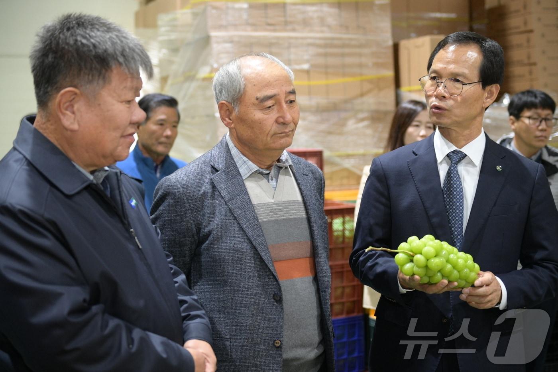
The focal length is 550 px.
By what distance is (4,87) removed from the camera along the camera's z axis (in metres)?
5.44

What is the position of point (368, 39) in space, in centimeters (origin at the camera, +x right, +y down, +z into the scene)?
(79, -130, 489)

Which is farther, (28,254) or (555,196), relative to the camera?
(555,196)

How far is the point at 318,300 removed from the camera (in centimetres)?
185

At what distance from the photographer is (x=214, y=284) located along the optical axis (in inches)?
68.3

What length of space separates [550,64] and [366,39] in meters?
1.67

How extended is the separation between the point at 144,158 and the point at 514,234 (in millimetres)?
2386

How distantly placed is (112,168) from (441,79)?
113 centimetres

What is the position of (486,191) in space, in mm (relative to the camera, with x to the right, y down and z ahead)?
(687, 17, 1831)

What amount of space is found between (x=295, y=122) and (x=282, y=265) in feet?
1.56

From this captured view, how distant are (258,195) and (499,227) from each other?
80 centimetres

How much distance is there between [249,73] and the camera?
5.94ft

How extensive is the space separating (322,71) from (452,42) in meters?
2.92

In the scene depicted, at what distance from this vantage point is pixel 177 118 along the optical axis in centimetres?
365

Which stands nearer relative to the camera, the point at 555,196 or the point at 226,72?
the point at 226,72

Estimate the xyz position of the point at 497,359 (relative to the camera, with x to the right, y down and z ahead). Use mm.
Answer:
(715, 568, 1806)

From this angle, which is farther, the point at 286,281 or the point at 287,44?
the point at 287,44

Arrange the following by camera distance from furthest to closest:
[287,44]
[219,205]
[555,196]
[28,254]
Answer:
[287,44] → [555,196] → [219,205] → [28,254]

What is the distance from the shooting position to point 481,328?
1813mm

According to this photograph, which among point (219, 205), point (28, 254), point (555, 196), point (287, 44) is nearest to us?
point (28, 254)

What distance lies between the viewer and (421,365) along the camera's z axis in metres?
1.81

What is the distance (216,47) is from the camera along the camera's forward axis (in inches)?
172

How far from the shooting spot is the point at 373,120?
16.3 ft
